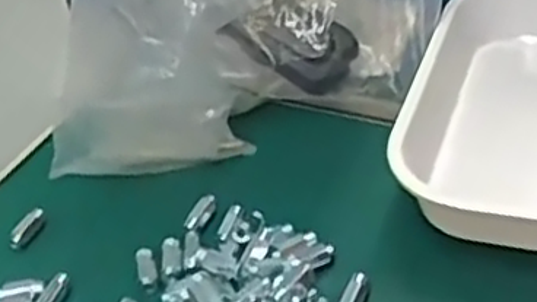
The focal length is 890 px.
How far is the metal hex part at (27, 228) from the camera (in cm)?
55.7
